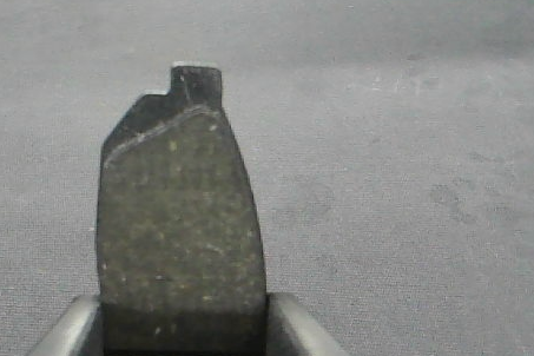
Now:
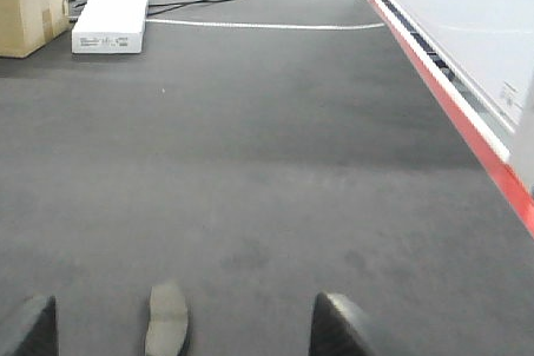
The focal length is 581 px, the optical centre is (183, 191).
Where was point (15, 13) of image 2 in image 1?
out of view
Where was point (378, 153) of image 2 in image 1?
[461, 39]
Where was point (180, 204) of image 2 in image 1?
hidden
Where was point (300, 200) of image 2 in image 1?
[364, 116]
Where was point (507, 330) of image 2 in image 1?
out of view
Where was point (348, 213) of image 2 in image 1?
[428, 129]
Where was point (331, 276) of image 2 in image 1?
[415, 224]
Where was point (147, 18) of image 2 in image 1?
out of view
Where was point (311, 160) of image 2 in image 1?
[374, 57]
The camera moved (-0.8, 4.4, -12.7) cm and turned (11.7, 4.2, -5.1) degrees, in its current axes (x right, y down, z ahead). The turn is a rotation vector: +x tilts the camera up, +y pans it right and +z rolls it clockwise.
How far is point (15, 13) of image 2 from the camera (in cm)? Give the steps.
Match in image 1: out of view, so can't triangulate
Depth by eye: about 111.3 cm
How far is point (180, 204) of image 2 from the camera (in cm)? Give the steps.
Match in image 1: hidden, so can't triangulate
Depth by eye: about 67.1 cm
